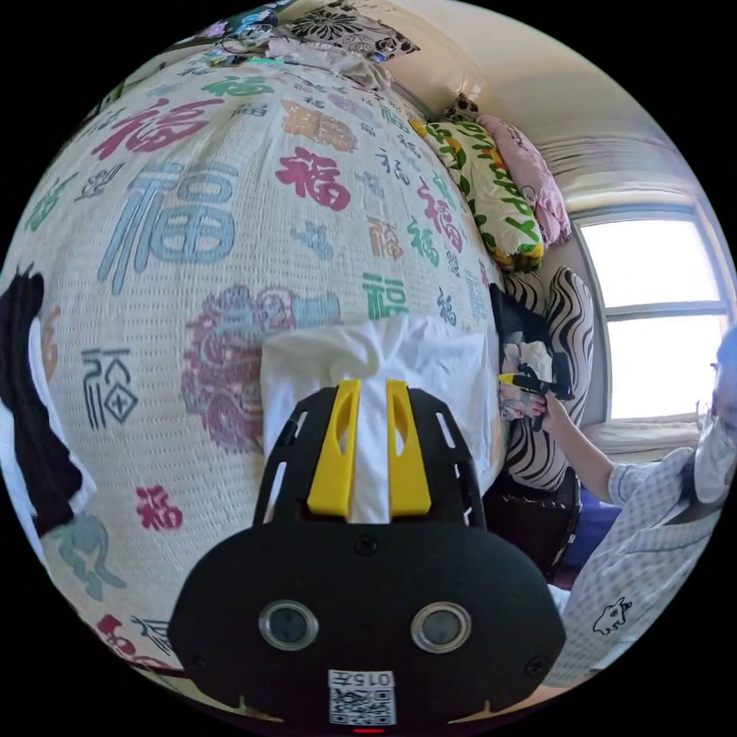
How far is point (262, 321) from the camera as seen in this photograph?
0.548 feet

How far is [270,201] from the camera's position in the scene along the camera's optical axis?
16.6 centimetres

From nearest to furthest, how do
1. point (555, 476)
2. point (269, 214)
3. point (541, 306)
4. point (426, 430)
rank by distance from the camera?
1. point (426, 430)
2. point (269, 214)
3. point (555, 476)
4. point (541, 306)

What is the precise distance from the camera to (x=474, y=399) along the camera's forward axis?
17.07 inches

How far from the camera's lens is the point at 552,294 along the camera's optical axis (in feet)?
2.331

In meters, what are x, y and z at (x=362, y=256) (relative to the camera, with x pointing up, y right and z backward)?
(0.152, -0.013, -0.249)

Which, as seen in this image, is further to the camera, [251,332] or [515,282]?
[515,282]

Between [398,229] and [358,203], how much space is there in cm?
7.9

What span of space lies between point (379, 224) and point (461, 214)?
1.656ft

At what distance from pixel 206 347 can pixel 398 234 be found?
31.0cm

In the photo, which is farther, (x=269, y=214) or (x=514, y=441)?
(x=514, y=441)

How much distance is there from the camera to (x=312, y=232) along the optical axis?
0.667ft

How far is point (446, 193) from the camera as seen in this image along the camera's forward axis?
50.6 cm

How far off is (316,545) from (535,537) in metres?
1.011

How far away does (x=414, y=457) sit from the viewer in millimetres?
76

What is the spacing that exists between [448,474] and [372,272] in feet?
0.830

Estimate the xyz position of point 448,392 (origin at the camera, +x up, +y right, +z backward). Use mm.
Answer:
(-28, 130, -355)

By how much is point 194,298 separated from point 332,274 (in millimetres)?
140

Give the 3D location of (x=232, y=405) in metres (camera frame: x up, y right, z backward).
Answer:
(-0.023, -0.110, -0.147)

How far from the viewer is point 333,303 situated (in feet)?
0.716

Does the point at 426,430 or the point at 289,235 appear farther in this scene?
the point at 289,235

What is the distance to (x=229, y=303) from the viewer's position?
0.488ft

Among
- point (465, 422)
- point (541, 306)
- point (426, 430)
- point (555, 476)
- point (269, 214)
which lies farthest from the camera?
point (541, 306)
